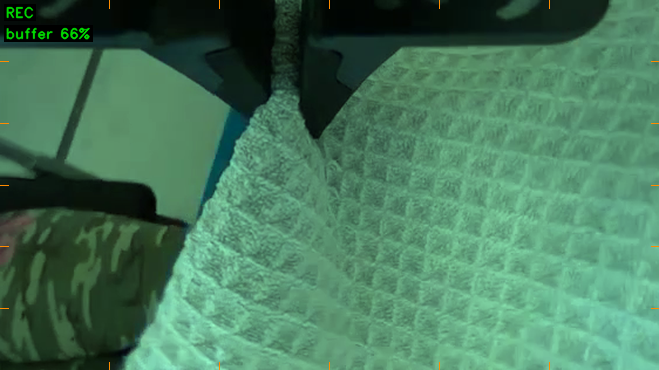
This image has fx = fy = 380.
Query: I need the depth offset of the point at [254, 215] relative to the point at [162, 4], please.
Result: about 4.8 cm
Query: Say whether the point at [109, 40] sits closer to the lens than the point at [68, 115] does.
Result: yes
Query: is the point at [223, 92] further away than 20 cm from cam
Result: no
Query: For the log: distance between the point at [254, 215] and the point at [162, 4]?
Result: about 5.4 cm
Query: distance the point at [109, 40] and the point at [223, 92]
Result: about 4.1 cm
